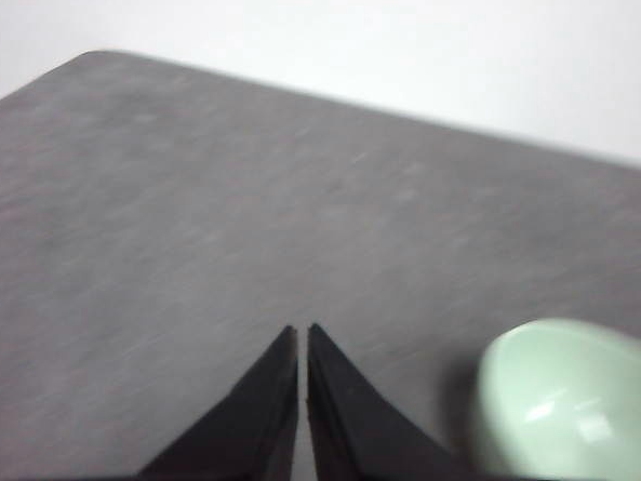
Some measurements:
Are my fingertips within 50 cm of the green bowl seen at (558, 405)? Reply YES or NO.
YES
